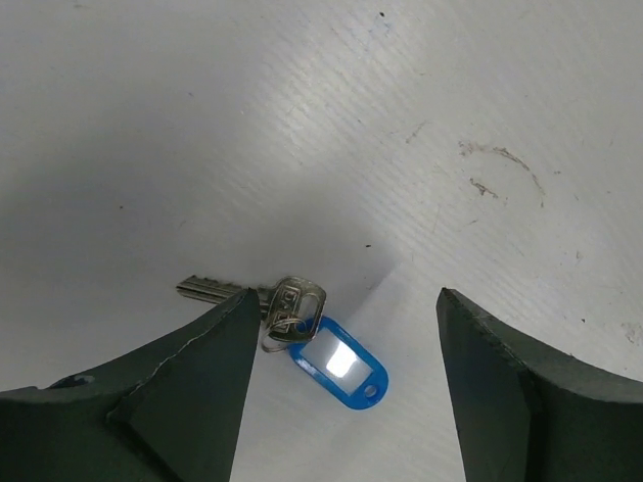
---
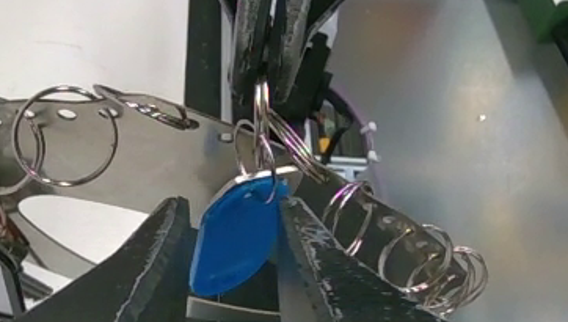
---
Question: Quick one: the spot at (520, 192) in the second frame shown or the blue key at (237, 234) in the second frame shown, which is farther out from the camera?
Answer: The spot at (520, 192) in the second frame shown

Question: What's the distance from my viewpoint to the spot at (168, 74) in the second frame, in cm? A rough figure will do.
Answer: Roughly 69 centimetres

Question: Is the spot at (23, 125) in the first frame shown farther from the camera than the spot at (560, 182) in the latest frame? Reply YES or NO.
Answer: NO

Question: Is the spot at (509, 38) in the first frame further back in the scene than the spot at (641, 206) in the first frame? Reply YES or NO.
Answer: NO

